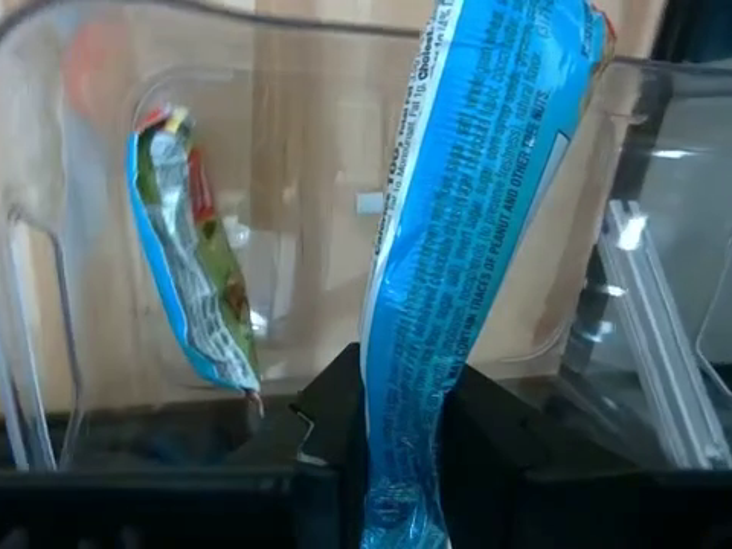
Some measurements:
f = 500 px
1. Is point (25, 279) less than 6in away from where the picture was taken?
no
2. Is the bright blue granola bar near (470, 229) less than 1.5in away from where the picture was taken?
no
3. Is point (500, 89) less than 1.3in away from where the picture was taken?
no
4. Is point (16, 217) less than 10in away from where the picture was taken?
yes
